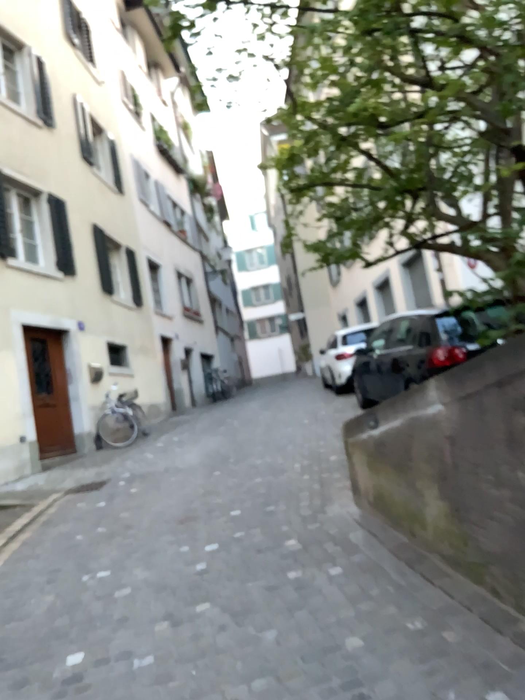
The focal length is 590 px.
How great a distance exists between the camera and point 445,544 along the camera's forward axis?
10.4ft

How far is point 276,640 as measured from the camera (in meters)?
2.80

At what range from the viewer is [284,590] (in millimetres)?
3279

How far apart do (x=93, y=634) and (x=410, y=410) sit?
2160 mm

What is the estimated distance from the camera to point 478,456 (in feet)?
9.30

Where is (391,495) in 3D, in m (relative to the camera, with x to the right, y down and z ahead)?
(0.84, 0.98, 3.81)

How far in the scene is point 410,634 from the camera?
2631mm

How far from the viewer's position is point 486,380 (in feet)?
9.23

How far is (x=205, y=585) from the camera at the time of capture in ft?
11.6

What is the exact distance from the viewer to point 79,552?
4613 millimetres

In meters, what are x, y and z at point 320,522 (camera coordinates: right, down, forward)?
(0.42, 1.28, 4.20)

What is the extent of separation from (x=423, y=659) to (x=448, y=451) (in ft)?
3.39

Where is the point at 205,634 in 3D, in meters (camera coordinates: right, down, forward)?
(-0.28, 1.47, 2.98)

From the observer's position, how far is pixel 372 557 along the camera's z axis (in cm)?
350
